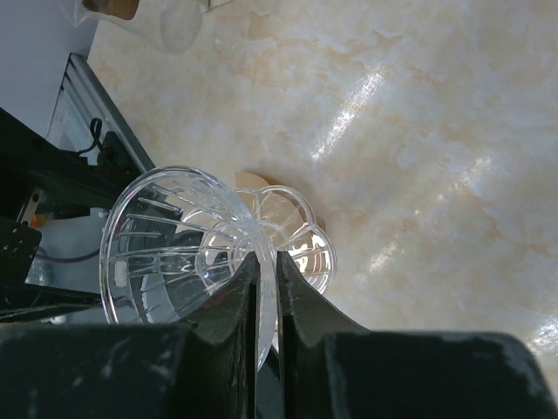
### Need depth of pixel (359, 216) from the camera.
311 millimetres.

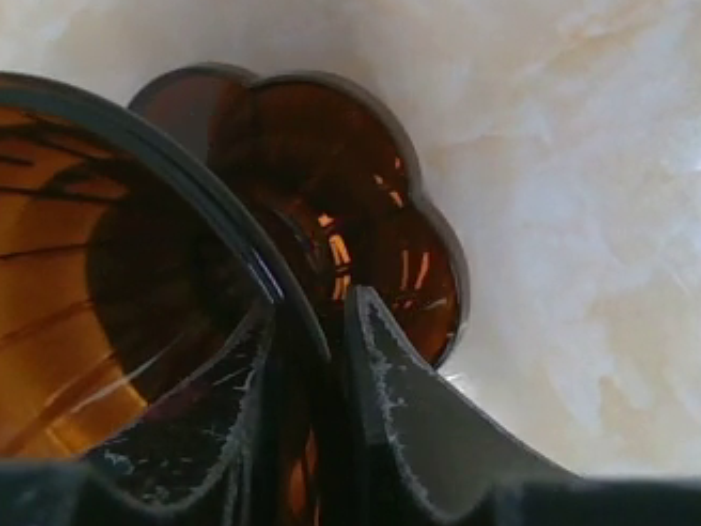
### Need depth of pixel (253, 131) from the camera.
180 millimetres.

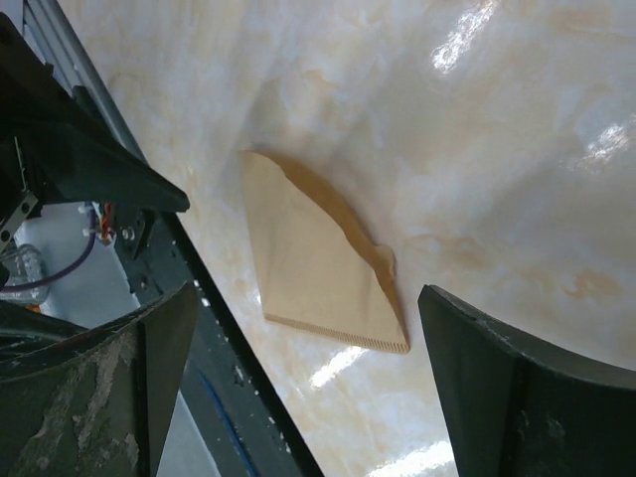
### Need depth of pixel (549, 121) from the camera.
135 millimetres.

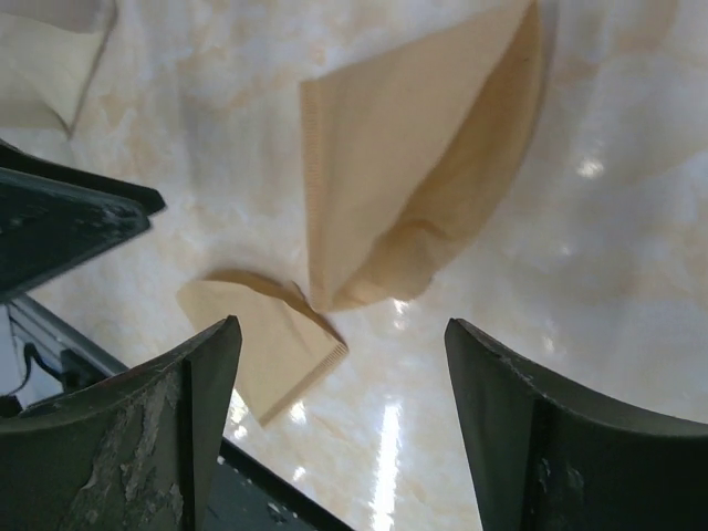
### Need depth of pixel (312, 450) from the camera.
278 millimetres.

